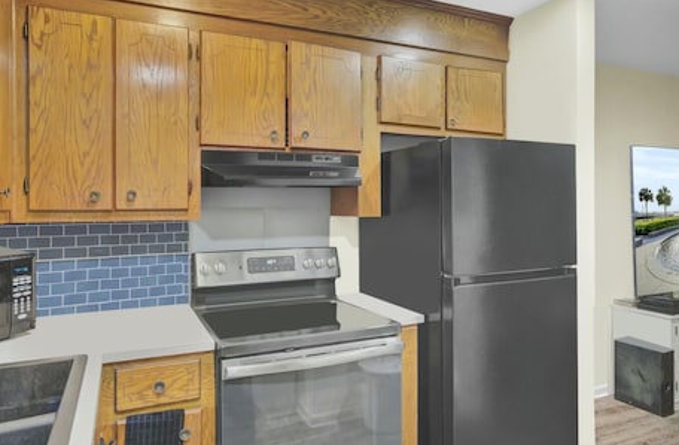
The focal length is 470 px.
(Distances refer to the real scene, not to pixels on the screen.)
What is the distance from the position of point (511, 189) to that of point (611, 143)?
6.88 feet

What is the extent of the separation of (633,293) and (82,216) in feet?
12.7

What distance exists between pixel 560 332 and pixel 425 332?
633 millimetres

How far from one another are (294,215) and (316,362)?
34.6 inches

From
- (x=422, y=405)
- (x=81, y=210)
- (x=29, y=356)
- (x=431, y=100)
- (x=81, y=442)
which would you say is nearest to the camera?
(x=81, y=442)

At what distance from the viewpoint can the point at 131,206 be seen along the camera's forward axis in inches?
70.4

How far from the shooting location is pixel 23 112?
1609 mm

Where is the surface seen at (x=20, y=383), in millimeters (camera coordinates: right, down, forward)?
(-901, 453, 1244)

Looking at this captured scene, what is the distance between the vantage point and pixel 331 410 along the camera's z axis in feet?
5.87

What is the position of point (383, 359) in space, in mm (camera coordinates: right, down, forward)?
(171, 549, 1879)

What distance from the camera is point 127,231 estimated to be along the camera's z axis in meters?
2.03

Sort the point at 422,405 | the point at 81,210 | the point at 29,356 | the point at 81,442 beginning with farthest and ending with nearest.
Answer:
the point at 422,405 > the point at 81,210 > the point at 29,356 > the point at 81,442

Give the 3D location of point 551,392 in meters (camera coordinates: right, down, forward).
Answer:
(0.95, 0.77, 2.17)

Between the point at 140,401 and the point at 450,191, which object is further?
the point at 450,191

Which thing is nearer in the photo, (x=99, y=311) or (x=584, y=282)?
(x=99, y=311)

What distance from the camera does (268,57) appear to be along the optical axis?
205 centimetres

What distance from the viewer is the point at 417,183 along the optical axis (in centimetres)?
210

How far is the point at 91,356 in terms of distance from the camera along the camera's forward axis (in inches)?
55.5

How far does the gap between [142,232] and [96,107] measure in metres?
0.59

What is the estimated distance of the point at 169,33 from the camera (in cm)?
185

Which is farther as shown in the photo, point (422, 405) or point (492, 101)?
point (492, 101)

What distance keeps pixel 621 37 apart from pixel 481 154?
178cm

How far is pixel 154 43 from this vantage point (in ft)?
5.98
